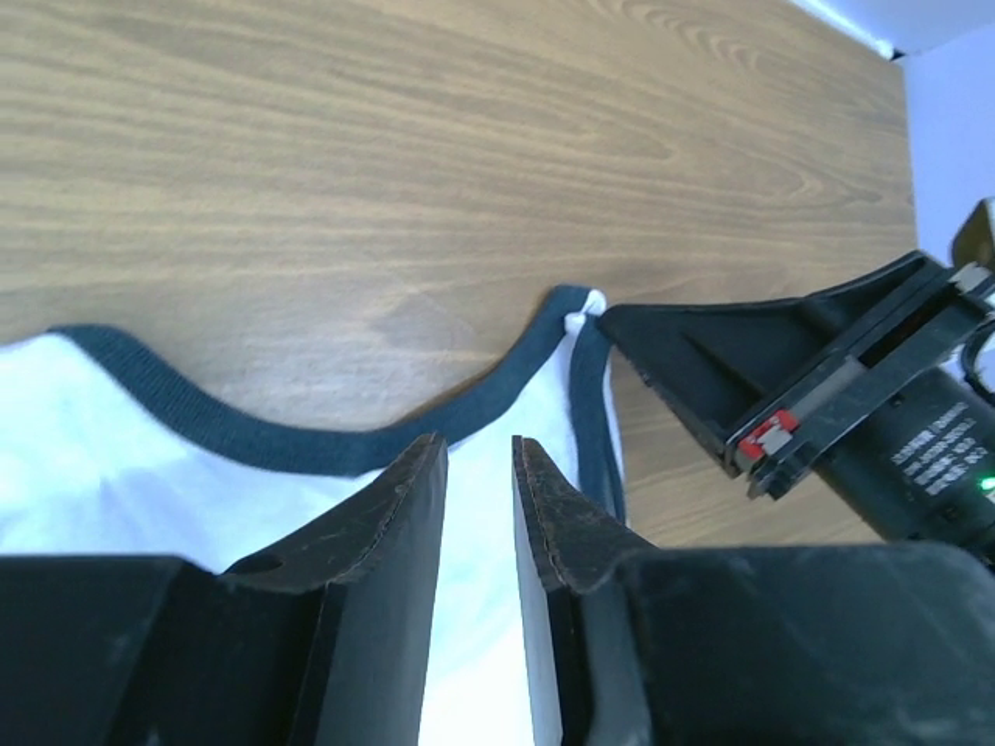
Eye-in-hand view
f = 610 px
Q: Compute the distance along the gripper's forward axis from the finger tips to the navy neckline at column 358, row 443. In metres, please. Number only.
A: 0.040
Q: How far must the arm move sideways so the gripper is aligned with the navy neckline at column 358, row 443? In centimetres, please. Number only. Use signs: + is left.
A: +4.6
